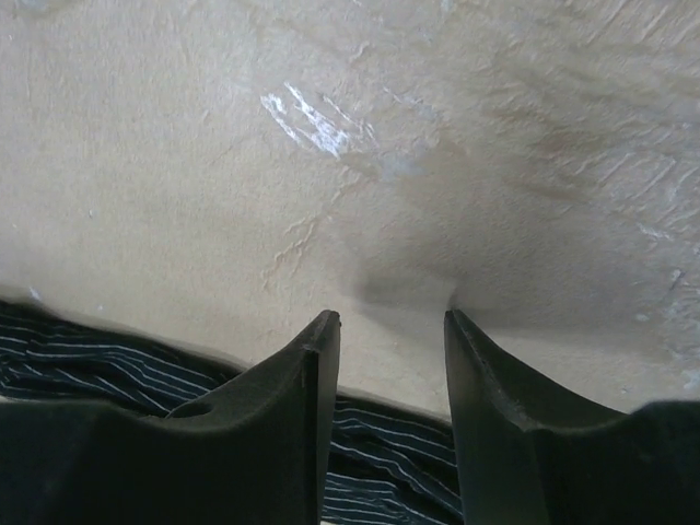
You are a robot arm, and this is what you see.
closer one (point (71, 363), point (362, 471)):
point (362, 471)
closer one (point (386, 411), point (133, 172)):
point (133, 172)
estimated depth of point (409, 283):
14.6 cm
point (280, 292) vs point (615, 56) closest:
point (615, 56)
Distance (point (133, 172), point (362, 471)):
14.7 cm
